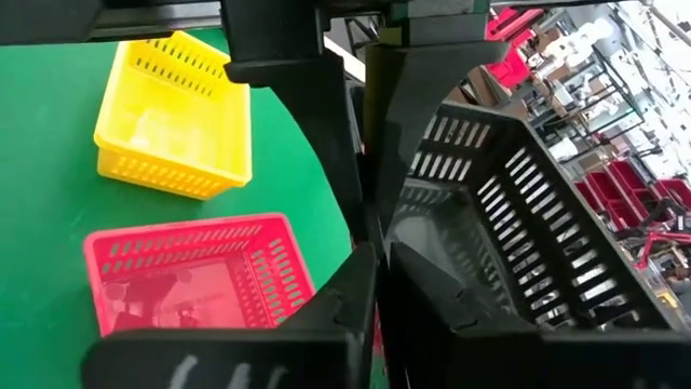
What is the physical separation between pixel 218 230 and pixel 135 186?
79mm

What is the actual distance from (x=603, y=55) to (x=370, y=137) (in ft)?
12.885

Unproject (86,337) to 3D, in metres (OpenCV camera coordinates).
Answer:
(-0.160, 0.087, 0.213)

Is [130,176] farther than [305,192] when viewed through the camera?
No

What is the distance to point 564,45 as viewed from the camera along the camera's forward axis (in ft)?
9.508

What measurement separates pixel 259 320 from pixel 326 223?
0.154 m

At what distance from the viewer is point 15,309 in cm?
19.7

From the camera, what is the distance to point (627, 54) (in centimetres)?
309.6

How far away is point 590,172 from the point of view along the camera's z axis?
9.995 ft

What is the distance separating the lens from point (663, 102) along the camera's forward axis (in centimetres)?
305.7

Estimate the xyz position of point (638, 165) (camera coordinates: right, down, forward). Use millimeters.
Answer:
(2650, -279, 3136)

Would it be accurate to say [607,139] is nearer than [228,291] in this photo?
No

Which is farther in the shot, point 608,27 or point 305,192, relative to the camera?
point 608,27

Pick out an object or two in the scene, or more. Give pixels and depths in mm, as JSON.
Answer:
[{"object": "red-pink basket", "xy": [190, 269], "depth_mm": 274}]

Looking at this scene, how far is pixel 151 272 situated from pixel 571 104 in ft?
12.184

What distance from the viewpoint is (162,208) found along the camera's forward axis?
0.282 meters

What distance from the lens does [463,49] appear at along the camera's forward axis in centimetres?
9.4

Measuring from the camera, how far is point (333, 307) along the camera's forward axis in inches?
2.55
